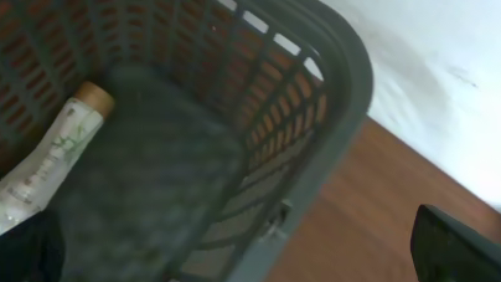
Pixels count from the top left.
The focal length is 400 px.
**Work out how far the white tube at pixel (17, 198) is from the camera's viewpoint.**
16.5 inches

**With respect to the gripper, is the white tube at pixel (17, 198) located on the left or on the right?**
left

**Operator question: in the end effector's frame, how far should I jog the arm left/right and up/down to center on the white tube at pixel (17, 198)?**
9.2 inches to the left; 8.5 inches down

